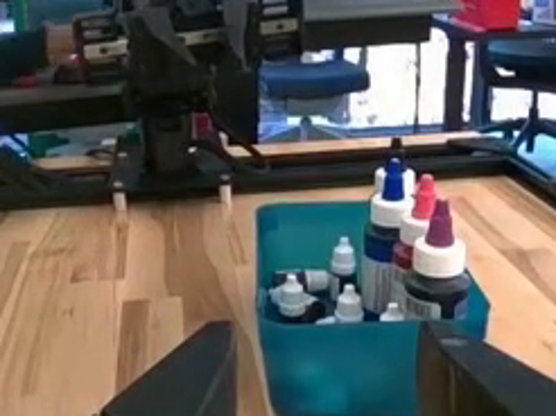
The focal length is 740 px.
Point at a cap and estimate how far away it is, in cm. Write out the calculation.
Position in the image: (441, 256)
Opposite edges: (439, 200), (439, 276)
Apparent span = 276 - 200 = 76 px
Real span ≈ 4.1 cm
Distance = focal length · real span / apparent span = 740 · 4.1 / 76 = 39.9 cm
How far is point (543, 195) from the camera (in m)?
0.731
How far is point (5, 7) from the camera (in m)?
3.274
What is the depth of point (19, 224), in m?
0.698
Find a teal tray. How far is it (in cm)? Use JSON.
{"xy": [335, 367], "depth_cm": 38.7}
